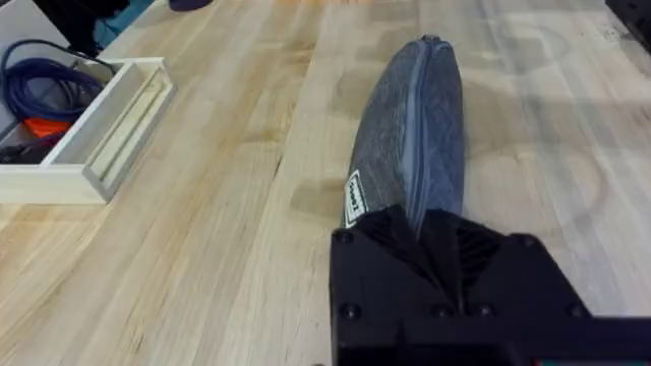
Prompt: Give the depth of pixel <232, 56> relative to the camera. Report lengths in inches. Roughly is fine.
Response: approximately 19in

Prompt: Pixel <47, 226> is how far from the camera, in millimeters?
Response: approximately 318mm

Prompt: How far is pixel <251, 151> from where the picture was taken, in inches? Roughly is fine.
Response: approximately 14in

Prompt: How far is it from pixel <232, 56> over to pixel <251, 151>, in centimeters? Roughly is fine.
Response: approximately 20cm

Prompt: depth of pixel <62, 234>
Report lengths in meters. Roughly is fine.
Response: approximately 0.31m

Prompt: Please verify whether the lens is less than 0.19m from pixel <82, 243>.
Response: no

